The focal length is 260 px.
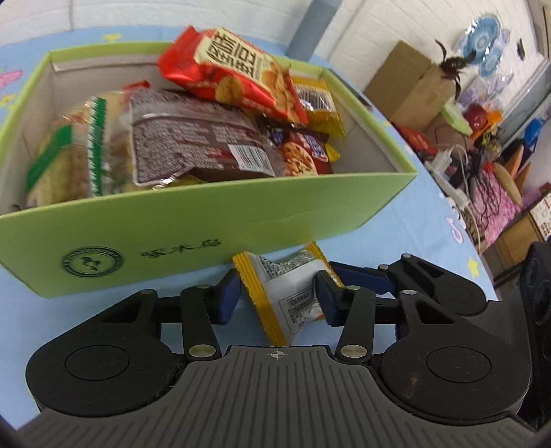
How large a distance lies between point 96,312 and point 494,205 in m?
1.45

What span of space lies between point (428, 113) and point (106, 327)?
1.01 metres

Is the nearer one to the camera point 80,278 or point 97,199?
point 97,199

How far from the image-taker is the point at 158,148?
0.357 feet

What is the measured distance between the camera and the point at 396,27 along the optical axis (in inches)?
22.73

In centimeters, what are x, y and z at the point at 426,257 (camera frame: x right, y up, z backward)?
(18.7, -5.3, -29.0)

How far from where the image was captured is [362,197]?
177 mm

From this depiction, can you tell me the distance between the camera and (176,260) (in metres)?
0.14

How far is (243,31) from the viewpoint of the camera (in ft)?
1.58

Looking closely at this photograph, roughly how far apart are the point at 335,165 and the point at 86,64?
25.7cm

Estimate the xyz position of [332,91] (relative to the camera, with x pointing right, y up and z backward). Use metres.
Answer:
(0.055, 0.132, -0.247)

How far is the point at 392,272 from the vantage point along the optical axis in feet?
0.58

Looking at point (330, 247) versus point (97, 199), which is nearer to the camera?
point (97, 199)

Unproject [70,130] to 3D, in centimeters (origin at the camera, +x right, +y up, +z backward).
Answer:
(-9.6, 3.9, -8.3)

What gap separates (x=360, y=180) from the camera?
14.9cm

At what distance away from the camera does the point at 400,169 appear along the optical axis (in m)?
0.20

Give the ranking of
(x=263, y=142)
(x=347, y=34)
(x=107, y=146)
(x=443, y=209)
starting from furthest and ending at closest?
(x=347, y=34), (x=443, y=209), (x=263, y=142), (x=107, y=146)

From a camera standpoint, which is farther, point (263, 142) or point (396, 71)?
point (396, 71)

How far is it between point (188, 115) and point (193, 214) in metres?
0.06

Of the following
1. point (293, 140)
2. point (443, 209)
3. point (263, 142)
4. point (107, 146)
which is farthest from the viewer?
point (443, 209)

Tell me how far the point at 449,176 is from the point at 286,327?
2.551 ft

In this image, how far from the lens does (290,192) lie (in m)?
0.13

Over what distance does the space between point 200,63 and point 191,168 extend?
0.08m
